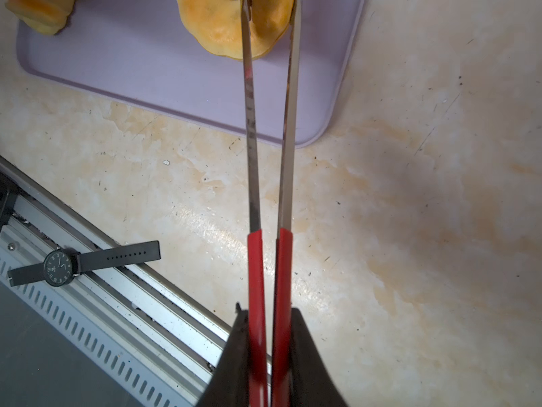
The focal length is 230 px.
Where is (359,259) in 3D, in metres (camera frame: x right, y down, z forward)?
(0.081, 0.048, 0.211)

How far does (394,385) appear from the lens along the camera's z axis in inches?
8.24

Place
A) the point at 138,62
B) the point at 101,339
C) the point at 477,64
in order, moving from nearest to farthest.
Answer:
the point at 477,64 < the point at 138,62 < the point at 101,339

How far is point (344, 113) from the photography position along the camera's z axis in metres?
0.206

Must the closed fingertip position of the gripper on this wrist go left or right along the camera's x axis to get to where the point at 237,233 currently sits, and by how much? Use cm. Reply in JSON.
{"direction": "left", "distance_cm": 3.2}

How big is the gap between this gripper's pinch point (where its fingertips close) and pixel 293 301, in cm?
13.8

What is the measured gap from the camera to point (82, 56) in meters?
0.259

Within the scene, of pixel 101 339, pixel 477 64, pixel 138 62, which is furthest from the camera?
pixel 101 339

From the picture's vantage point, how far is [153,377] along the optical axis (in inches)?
10.10

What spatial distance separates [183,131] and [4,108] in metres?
0.261

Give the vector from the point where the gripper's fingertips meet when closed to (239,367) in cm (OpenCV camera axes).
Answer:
(-0.7, -0.7, -3.3)

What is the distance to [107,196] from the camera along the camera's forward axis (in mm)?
264

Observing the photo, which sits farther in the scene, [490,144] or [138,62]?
[138,62]

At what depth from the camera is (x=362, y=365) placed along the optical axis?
214mm

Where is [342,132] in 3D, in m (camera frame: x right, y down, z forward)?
(0.065, -0.061, 0.207)

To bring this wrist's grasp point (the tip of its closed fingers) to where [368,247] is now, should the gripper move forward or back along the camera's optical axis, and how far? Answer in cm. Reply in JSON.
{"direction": "forward", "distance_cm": 11.3}

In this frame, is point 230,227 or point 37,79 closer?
point 230,227

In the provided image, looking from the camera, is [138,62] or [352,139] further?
[138,62]

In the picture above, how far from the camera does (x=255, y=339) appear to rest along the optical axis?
7.1cm

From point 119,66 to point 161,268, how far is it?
0.709ft

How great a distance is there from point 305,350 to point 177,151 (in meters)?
0.228

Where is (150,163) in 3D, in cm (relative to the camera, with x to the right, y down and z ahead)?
(-13.3, -4.1, 25.0)

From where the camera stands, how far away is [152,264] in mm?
255

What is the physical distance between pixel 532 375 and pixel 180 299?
319 mm

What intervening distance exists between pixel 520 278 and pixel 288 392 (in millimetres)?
233

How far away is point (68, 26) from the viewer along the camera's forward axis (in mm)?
260

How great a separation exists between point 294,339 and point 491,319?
22.0 cm
